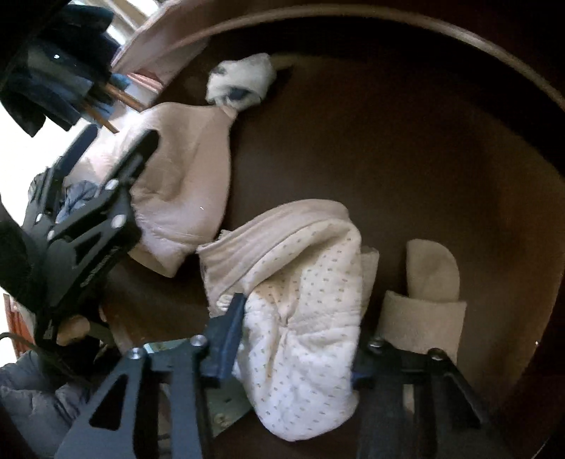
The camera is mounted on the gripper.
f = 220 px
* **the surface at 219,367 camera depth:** 6.6 cm.
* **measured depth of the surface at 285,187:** 16.2 cm.
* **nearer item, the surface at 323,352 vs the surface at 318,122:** The surface at 323,352.
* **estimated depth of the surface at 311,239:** 9.4 cm.
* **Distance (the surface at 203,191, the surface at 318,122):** 11.5 cm.
